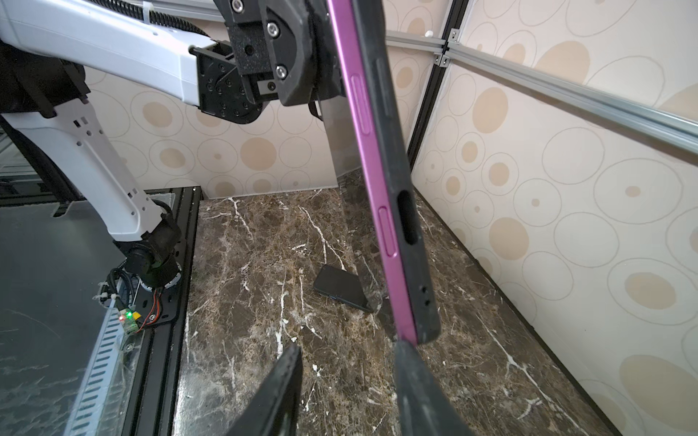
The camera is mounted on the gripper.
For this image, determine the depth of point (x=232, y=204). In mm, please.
The depth is 707 millimeters.
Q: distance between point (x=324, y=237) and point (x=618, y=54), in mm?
Best guess: 660 millimeters.
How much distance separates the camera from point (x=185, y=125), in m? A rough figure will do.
I'd estimate 0.63 meters.
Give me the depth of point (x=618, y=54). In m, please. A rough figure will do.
0.41 meters.
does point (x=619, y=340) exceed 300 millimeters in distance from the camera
Yes
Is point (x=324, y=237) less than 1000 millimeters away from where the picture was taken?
Yes
